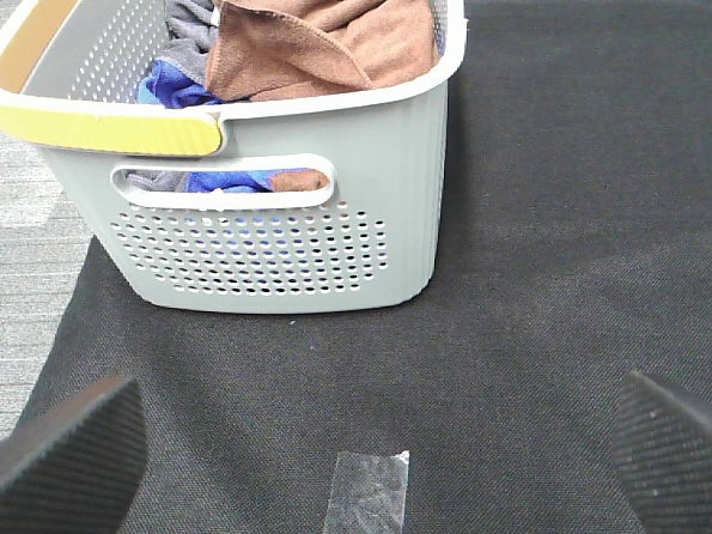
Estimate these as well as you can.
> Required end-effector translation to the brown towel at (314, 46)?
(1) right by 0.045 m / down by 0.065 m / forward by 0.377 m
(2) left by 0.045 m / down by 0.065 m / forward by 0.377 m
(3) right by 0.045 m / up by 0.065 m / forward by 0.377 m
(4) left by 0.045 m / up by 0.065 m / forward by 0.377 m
4
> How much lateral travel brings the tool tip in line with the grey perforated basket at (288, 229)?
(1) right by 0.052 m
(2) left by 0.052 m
2
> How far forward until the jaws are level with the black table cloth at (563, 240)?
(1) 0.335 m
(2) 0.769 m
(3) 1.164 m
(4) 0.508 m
1
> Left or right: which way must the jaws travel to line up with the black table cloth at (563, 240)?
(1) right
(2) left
1
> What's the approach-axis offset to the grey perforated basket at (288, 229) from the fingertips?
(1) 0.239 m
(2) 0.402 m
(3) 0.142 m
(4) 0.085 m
1
